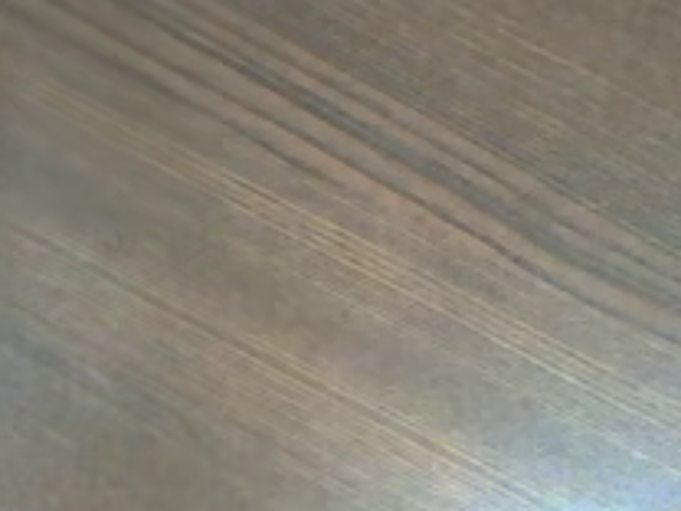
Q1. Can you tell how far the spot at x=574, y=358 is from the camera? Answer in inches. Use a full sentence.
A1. The estimated depth of the spot at x=574, y=358 from the camera is 15 in.

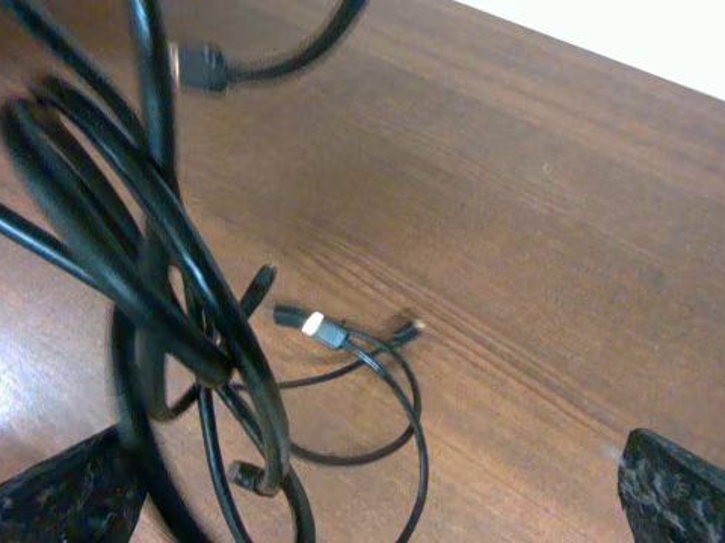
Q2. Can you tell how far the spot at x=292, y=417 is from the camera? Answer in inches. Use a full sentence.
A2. The estimated depth of the spot at x=292, y=417 from the camera is 16 in.

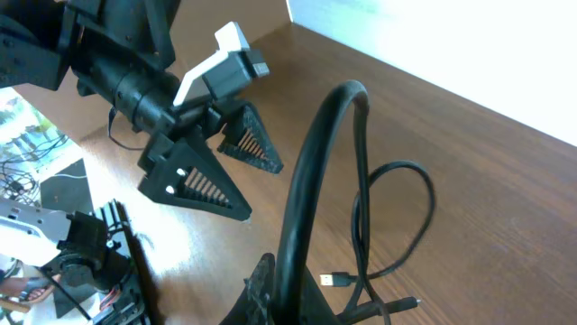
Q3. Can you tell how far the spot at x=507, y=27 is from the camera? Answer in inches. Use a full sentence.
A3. The estimated depth of the spot at x=507, y=27 from the camera is 20 in.

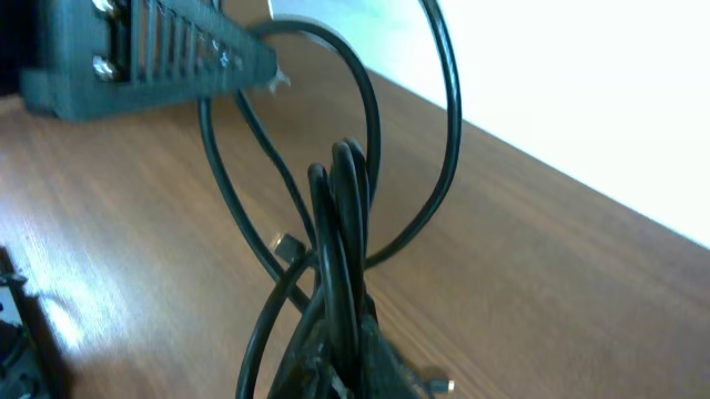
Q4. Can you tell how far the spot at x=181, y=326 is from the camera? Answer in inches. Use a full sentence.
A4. The estimated depth of the spot at x=181, y=326 from the camera is 18 in.

